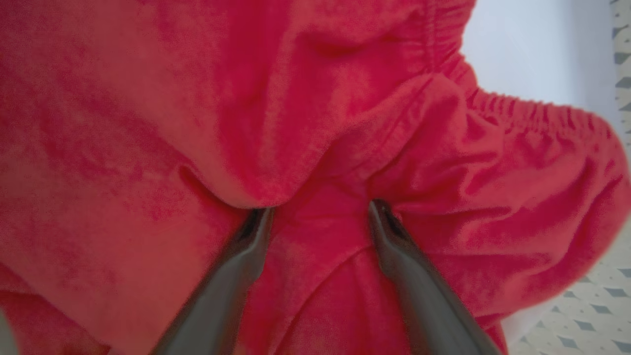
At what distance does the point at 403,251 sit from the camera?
0.076m

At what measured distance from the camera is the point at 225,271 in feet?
0.225
